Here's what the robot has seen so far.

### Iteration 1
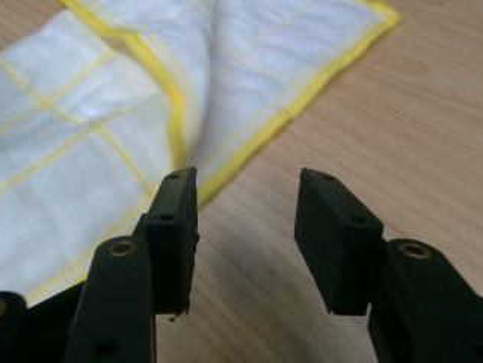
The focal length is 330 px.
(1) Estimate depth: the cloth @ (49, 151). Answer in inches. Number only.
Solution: 5.2
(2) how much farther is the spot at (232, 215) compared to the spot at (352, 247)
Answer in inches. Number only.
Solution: 2.4
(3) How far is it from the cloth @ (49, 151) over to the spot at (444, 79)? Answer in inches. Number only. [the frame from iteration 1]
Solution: 7.8

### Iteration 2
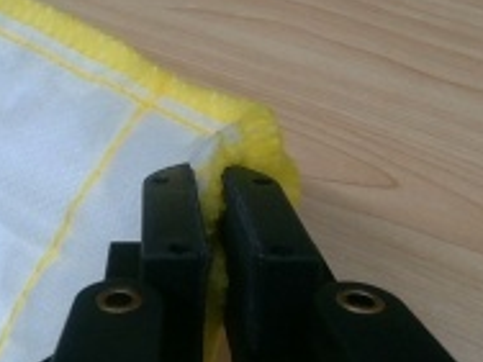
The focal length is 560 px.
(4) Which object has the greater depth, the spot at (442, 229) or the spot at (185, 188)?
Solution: spot at (442, 229)
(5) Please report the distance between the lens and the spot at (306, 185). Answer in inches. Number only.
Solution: 7.1
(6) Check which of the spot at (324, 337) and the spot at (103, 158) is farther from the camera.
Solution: spot at (103, 158)
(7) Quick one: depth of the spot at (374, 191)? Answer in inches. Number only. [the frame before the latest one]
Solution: 5.6
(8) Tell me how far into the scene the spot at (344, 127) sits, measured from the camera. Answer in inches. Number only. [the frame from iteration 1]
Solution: 6.3
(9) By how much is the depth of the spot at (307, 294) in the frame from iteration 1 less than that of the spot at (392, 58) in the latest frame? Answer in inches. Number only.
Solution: 3.7
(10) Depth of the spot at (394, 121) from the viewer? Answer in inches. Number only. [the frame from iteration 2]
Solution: 7.7
